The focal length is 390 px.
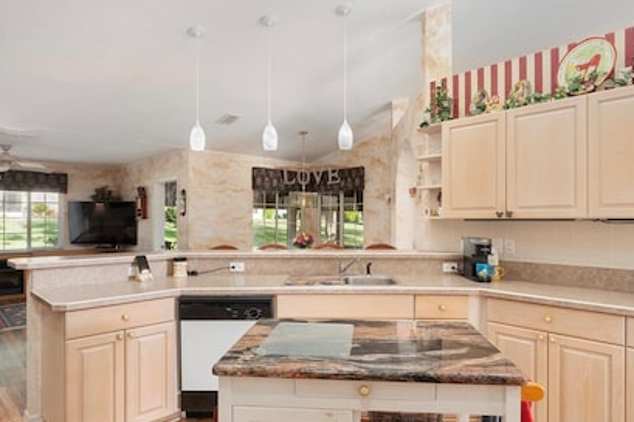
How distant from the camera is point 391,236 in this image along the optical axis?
19.5 ft

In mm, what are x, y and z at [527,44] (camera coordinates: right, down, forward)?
(2035, -1599, 3734)

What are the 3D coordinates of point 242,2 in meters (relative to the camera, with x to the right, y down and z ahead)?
(-0.52, -1.47, 2.82)

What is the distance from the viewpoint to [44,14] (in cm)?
275

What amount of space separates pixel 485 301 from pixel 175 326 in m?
1.98

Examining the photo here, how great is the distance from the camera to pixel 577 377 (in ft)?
6.77

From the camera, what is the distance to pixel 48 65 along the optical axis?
3428mm

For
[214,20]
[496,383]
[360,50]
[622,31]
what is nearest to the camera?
[496,383]

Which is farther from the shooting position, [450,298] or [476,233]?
[476,233]

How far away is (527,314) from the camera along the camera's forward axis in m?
2.26

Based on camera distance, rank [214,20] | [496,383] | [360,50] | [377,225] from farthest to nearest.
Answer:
1. [377,225]
2. [360,50]
3. [214,20]
4. [496,383]

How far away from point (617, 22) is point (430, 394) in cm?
381

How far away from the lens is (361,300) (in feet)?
8.33

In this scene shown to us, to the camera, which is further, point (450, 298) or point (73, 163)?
point (73, 163)

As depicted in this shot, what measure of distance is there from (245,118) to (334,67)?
1554mm

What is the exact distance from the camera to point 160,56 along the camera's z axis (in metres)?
3.44

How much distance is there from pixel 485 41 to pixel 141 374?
3.94 metres

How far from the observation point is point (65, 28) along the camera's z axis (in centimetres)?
292

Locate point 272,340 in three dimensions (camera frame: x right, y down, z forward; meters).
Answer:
(-0.16, 0.46, 1.42)

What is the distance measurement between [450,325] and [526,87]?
194cm

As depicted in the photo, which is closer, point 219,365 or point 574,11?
point 219,365

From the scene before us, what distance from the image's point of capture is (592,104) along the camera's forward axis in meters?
2.23

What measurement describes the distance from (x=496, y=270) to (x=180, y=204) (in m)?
4.86
